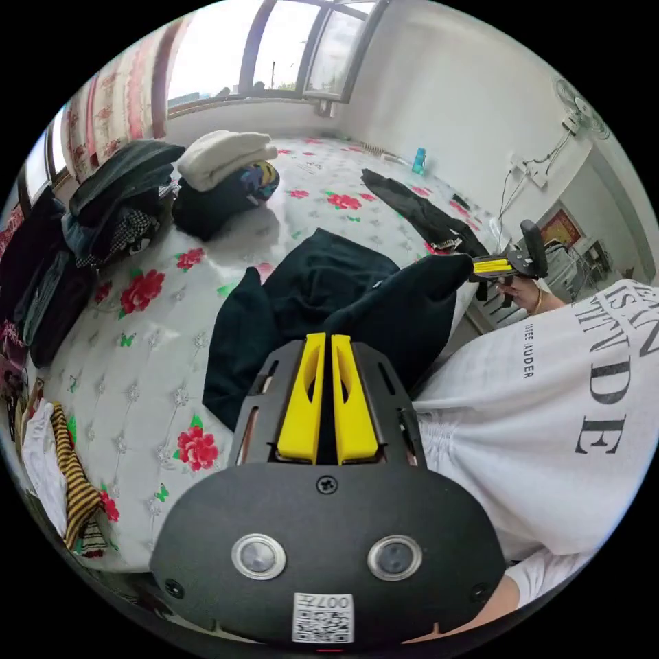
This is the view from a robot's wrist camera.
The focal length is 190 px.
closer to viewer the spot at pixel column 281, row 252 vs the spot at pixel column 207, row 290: spot at pixel column 207, row 290
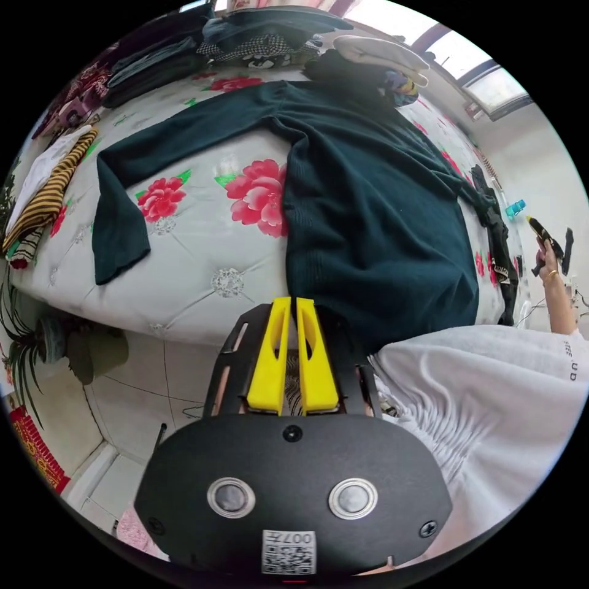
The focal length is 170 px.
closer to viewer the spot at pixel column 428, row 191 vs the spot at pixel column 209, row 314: spot at pixel column 209, row 314
